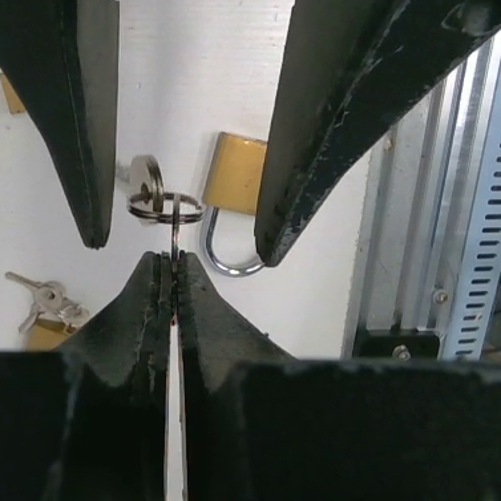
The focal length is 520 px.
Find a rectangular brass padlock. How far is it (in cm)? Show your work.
Location: (234, 178)
Edges: (228, 209), (242, 137)
Size in the image = √((242 − 228)² + (209 − 137)²) = 73 px
Real size ≈ 4.9 cm
Depth = focal length × real size / size in the image = 520 × 4.9 / 73 = 34.9 cm
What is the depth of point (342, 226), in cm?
38.5
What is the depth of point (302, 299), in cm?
39.9
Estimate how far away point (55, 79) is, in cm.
8.1
